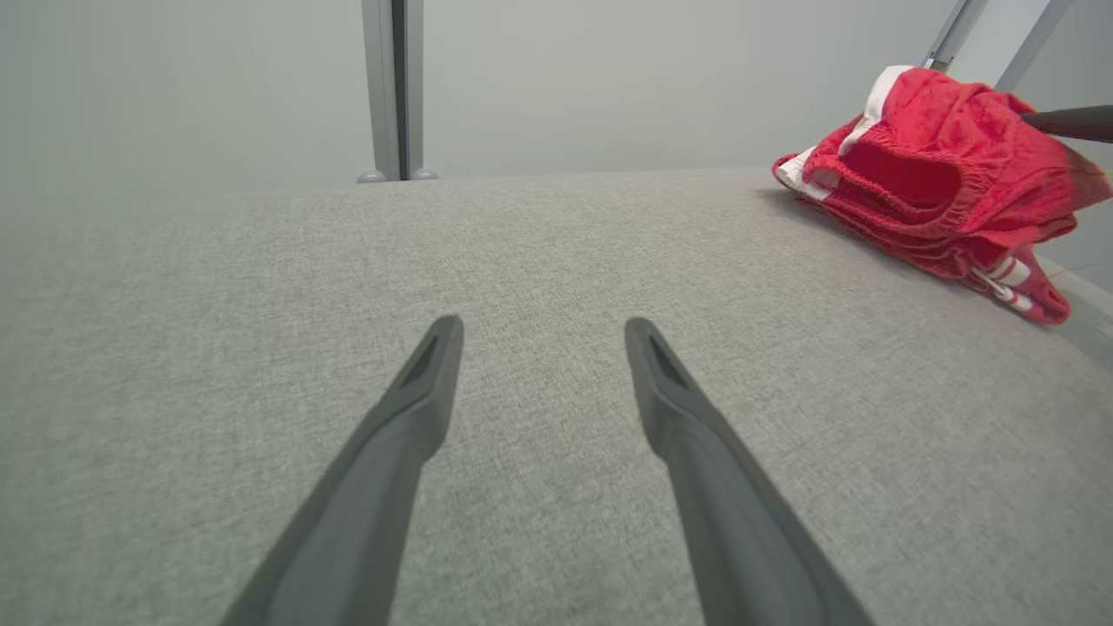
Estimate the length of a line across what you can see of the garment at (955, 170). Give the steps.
Physical size ≈ 13.2 cm
Endpoints: (910, 261), (995, 91)
Size in the image = sqrt((995 - 910)^2 + (261 - 91)^2) = 190 px
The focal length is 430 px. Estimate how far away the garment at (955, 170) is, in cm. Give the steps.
Depth = focal length * physical size / size in the image = 430 * 13.2 / 190 = 29.9 cm
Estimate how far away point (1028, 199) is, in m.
0.252
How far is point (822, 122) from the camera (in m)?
0.877
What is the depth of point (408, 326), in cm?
17.8
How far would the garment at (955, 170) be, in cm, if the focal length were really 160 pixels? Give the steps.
Depth = focal length * physical size / size in the image = 160 * 13.2 / 190 = 11.1 cm
